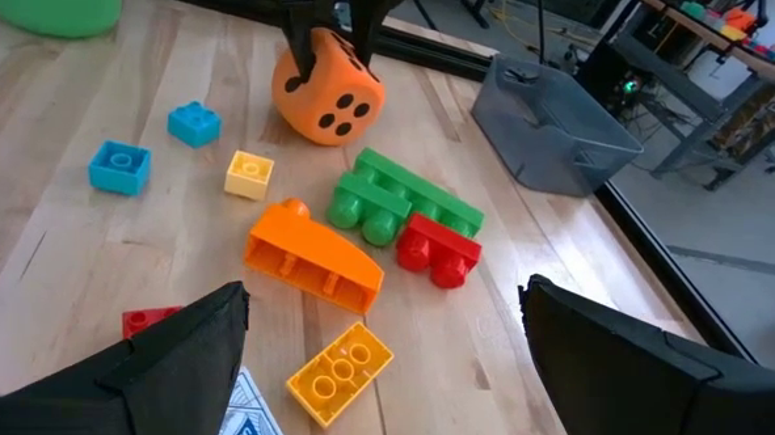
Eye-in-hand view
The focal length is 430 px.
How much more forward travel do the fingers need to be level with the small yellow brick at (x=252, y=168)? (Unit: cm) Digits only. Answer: 24.4
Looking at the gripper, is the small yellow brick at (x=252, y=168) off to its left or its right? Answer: left
